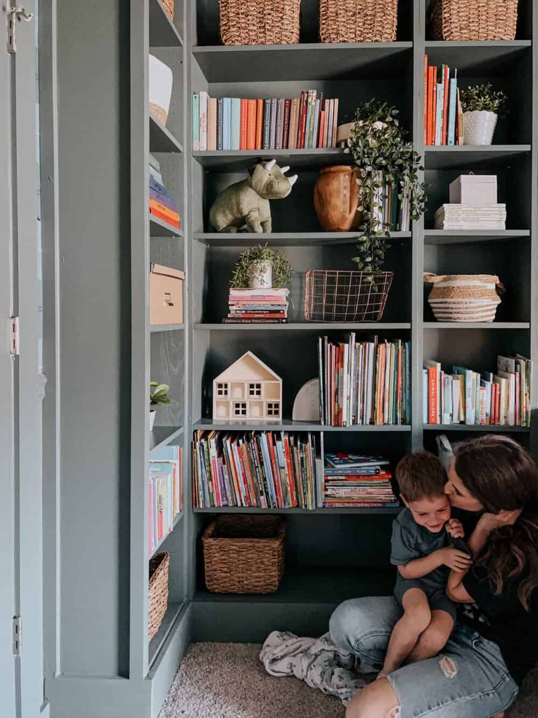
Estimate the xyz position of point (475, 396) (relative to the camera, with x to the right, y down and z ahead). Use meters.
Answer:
(0.74, 0.14, 2.59)

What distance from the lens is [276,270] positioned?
2746mm

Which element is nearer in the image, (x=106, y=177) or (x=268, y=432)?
(x=106, y=177)

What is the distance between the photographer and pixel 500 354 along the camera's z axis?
9.37ft

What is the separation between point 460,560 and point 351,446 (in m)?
0.92

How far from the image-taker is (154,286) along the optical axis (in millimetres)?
2113

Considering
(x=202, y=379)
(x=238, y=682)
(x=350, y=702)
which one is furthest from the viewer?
(x=202, y=379)

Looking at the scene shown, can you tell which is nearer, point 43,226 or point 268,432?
point 43,226

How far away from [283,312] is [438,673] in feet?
4.26

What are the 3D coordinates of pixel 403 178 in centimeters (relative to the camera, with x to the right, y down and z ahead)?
(47, -63, 252)

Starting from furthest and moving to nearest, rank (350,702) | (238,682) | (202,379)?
1. (202,379)
2. (238,682)
3. (350,702)

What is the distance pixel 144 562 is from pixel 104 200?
40.0 inches

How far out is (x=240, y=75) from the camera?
2.80 m

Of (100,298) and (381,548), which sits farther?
(381,548)

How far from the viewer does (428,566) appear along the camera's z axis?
6.97 ft

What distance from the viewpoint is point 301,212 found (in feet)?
9.51

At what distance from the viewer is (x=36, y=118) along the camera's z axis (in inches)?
73.9

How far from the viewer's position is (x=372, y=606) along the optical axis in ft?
7.41

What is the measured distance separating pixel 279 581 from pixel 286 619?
18 centimetres

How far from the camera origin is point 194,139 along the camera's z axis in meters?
2.61

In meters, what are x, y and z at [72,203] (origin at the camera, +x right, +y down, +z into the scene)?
(-0.55, -0.43, 2.01)

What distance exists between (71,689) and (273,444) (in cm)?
102

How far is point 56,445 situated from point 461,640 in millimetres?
1273
